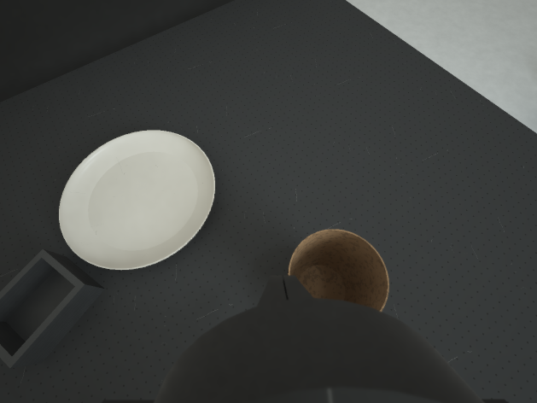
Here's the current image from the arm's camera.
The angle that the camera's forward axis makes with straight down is 25°.
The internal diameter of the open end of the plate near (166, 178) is 16.7cm.
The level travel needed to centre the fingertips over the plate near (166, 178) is 18.7cm.
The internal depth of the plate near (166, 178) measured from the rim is 1.3cm.
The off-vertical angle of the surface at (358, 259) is 5°.
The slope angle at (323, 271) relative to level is 0°.
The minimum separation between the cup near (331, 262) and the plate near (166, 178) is 10.2cm.
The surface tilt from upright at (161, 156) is 89°.
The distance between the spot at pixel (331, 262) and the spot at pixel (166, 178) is 20.7cm.
